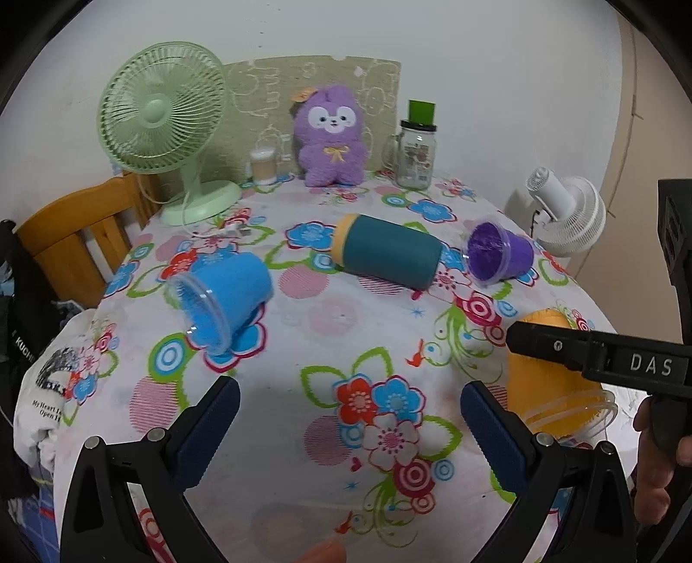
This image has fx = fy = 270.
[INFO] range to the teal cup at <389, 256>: 26 cm.
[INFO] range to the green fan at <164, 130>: 25 cm.
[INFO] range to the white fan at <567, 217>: 55 cm.
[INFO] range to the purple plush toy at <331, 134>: 43 cm.
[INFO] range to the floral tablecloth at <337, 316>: 25 cm.
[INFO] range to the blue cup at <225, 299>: 19 cm.
